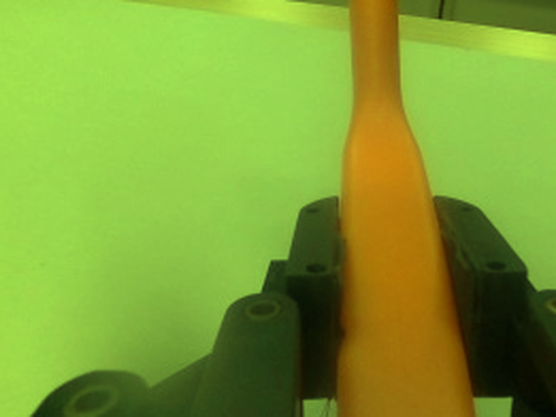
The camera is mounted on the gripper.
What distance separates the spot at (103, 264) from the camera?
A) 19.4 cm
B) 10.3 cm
A
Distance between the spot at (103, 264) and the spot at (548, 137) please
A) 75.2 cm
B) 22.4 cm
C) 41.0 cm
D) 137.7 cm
B
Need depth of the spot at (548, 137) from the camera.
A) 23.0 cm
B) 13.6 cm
A
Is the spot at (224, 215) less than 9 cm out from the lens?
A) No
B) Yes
A
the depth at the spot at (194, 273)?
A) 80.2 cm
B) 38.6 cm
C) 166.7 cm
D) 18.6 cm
D
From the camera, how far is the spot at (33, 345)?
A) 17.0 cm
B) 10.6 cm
A
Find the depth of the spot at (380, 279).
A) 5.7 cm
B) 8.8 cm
B
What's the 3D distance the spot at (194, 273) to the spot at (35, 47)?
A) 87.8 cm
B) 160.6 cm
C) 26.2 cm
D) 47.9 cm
C
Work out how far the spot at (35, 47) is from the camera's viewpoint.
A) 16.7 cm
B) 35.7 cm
B
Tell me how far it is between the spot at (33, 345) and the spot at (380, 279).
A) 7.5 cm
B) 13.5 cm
B
